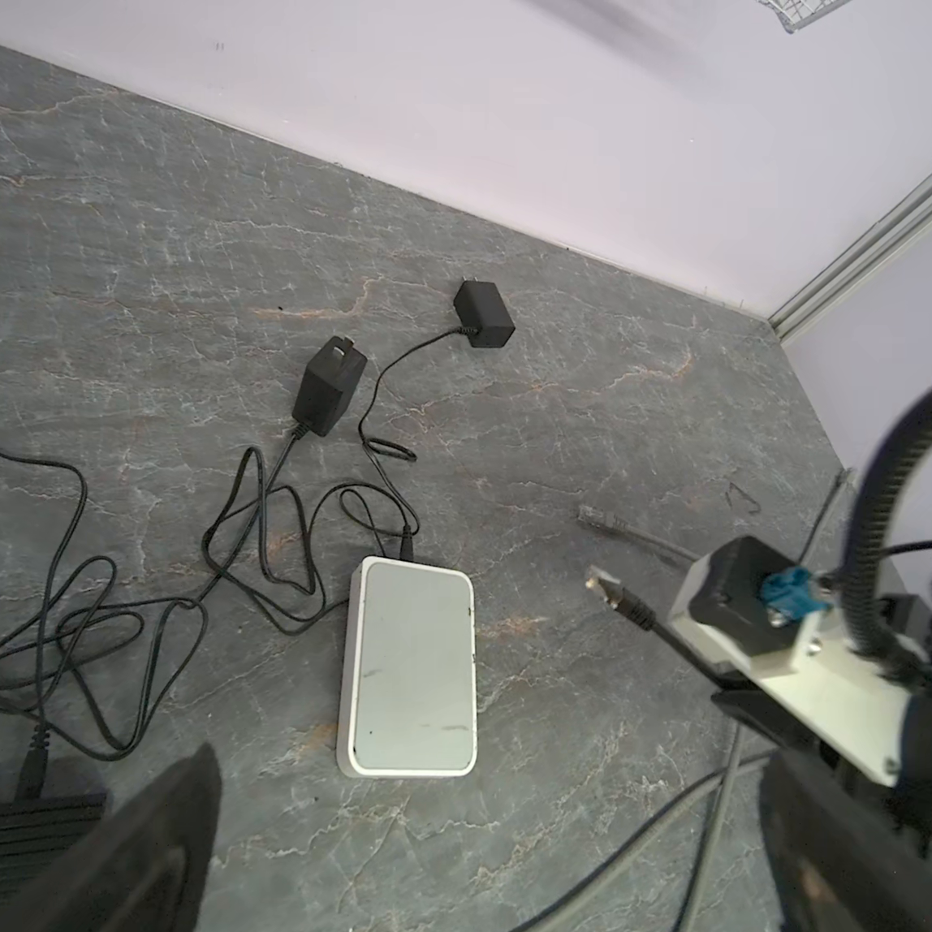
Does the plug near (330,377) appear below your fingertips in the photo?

No.

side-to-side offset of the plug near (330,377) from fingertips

Left 3.2 inches.

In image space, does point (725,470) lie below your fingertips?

No.

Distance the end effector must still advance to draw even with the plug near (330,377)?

Roughly 10.2 inches.

